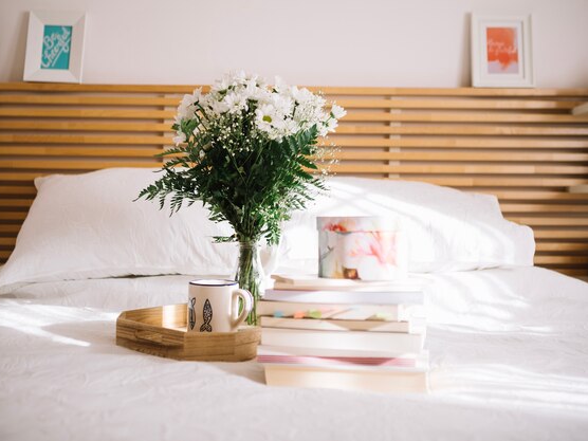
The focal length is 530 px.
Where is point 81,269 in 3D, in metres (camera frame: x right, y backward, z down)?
(-0.68, -1.69, 0.16)

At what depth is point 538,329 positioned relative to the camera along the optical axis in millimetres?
1274

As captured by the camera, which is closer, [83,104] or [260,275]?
[260,275]

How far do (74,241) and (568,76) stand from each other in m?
2.33

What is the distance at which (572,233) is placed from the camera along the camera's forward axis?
2497mm

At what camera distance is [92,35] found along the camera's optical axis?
2511mm

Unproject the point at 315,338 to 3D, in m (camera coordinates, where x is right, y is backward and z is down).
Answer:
(0.03, -0.84, 0.19)

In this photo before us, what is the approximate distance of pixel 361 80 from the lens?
255 centimetres

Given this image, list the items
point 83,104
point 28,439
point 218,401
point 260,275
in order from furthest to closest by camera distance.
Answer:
1. point 83,104
2. point 260,275
3. point 218,401
4. point 28,439

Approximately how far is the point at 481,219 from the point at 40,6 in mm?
2215

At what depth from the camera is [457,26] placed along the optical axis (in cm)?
258

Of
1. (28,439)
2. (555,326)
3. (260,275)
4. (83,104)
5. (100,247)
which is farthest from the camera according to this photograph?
(83,104)

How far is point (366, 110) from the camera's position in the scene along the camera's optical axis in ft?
8.26

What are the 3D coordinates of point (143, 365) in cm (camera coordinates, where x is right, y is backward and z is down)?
(-25, -89, 24)

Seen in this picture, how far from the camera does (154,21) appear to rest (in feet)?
8.28

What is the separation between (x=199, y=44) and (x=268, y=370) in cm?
205

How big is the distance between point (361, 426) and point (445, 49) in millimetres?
2293

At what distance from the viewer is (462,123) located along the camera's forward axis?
8.36 ft

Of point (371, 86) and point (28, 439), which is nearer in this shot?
point (28, 439)

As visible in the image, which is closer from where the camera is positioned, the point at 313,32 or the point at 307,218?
the point at 307,218

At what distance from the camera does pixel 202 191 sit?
3.51 ft

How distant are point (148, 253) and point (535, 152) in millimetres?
1836

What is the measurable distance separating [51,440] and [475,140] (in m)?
2.29
